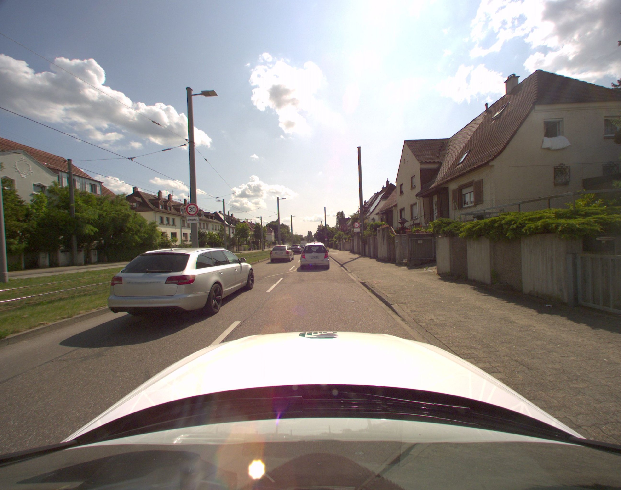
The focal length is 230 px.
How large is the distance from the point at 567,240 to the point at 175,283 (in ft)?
24.6

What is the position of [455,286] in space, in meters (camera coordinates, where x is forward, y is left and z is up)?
(6.82, -4.12, -1.24)

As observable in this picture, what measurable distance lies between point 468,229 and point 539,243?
2.22 meters

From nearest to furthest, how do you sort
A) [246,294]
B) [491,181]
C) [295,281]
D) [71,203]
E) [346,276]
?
[246,294]
[295,281]
[346,276]
[491,181]
[71,203]

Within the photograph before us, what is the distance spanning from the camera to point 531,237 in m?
5.29

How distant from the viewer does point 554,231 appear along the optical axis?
4.65m

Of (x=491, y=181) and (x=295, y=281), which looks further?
(x=491, y=181)

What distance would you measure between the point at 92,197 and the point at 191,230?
29665 mm

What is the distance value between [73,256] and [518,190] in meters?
37.1

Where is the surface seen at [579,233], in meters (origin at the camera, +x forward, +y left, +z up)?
(4.40, -5.01, 0.20)

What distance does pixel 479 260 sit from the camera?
7.03m

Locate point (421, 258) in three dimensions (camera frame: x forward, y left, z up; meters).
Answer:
(12.37, -5.67, -0.78)

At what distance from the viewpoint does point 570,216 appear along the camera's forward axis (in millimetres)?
5006

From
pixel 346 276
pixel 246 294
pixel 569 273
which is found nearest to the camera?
pixel 569 273

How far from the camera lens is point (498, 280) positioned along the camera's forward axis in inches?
252

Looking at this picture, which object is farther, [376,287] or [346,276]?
[346,276]

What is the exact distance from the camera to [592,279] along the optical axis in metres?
4.41

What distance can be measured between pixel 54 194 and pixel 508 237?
40.4m

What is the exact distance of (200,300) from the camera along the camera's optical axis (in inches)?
176

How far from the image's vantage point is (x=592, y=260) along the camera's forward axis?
4.43 m

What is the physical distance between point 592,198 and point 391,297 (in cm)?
850

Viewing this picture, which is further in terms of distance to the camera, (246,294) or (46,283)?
(46,283)

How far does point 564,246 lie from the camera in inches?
181
